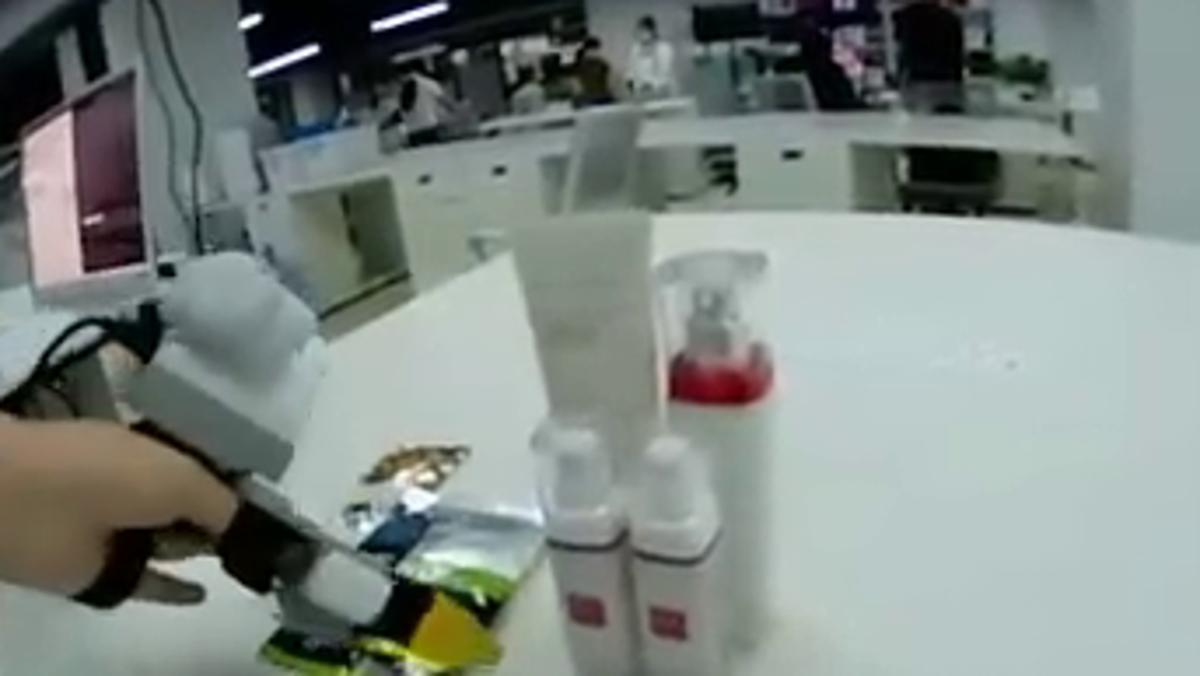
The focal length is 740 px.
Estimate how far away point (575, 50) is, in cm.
497.4
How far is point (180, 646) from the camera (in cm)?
36.2
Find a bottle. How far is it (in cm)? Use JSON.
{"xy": [673, 506], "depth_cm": 24.0}
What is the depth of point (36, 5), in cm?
45.6
